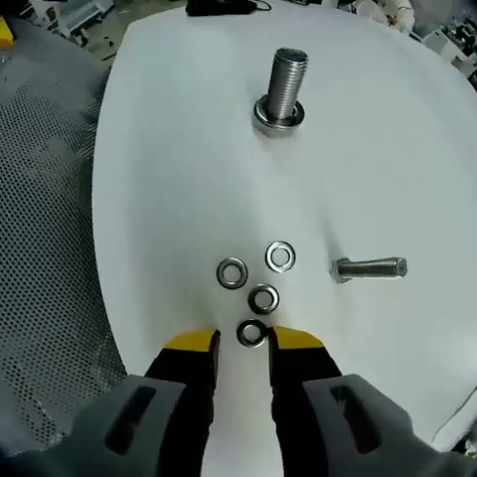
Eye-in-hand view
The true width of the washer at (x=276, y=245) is 2 centimeters.
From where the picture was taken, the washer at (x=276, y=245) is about 13 centimeters away.
